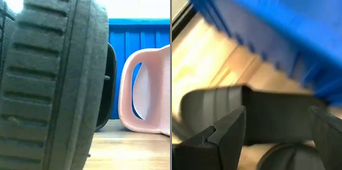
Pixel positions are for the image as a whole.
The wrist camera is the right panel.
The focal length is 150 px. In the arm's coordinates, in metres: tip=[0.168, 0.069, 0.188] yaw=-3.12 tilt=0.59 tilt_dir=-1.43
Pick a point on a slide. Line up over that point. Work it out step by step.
Slide: pixel (267, 117)
Where the gripper would land: (276, 119)
Error right in the image ≈ -0.018 m
Error up in the image ≈ 0.002 m
Image right, in the arm's axes = (cos(yaw), sin(yaw)) = (cos(-3.12), sin(-3.12)) = (-1.000, -0.022)
Image up, in the arm's axes = (-sin(yaw), cos(yaw)) = (0.022, -1.000)
Move = error right * image right + error up * image up = -0.018 * (-1.000, -0.022) + 0.002 * (0.022, -1.000) = (0.018, -0.002) m
New position = tip + move = (0.168, 0.069) + (0.018, -0.002) = (0.186, 0.067) m
Length of the move = sqrt(0.018^2 + (-0.002)^2) = 0.018 m
Lined up before moving (within 0.02 m)? 0.018 < 0.02, so yes
